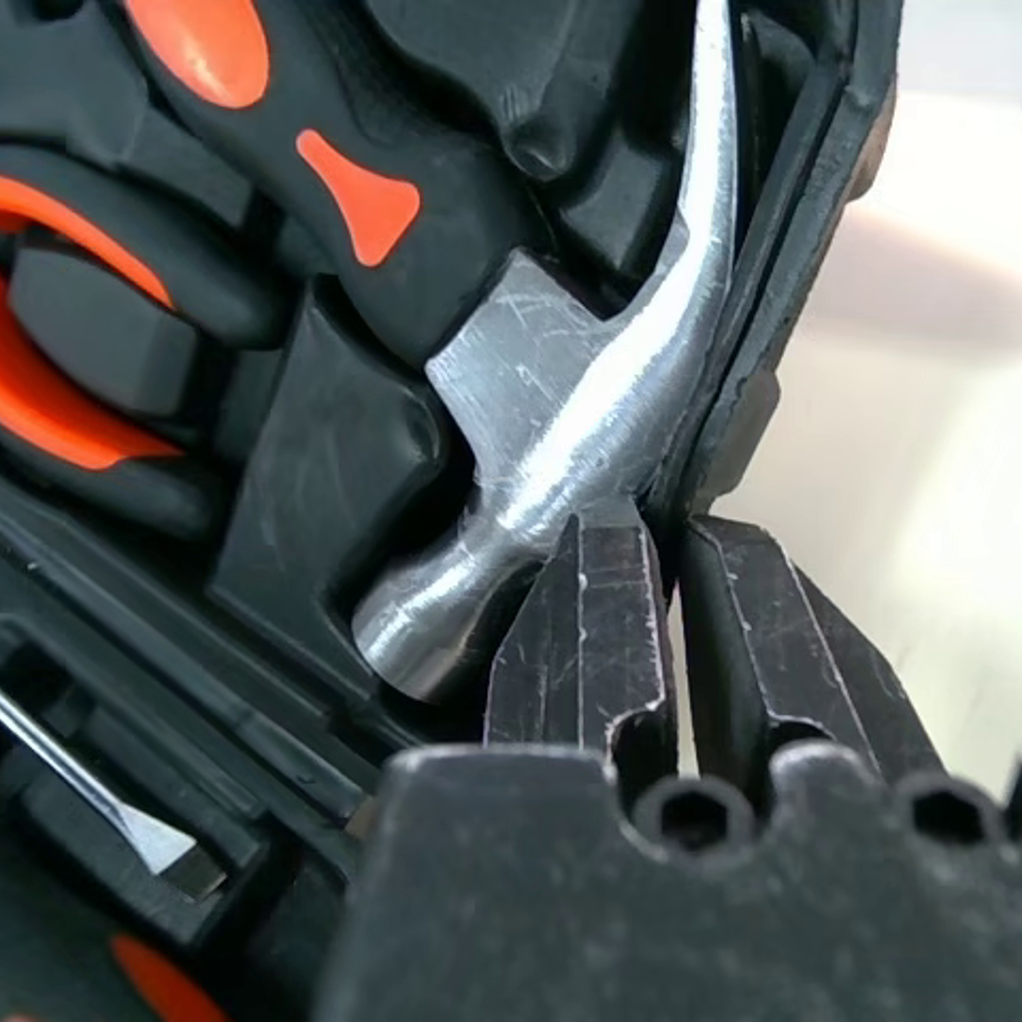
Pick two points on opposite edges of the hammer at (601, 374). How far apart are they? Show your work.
Real span ≈ 2.7 cm
Edges: (491, 291), (677, 431)
Span in the image = √((677 − 491)² + (431 − 291)²) = 233 px
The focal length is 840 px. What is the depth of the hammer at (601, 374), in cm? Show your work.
Depth = focal length × real span / span in the image = 840 × 2.7 / 233 = 9.7 cm
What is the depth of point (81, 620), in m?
0.118
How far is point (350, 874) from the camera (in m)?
0.108
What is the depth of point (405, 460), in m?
0.105
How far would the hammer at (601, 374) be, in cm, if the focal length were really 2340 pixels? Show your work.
Depth = focal length × real span / span in the image = 2340 × 2.7 / 233 = 27.1 cm
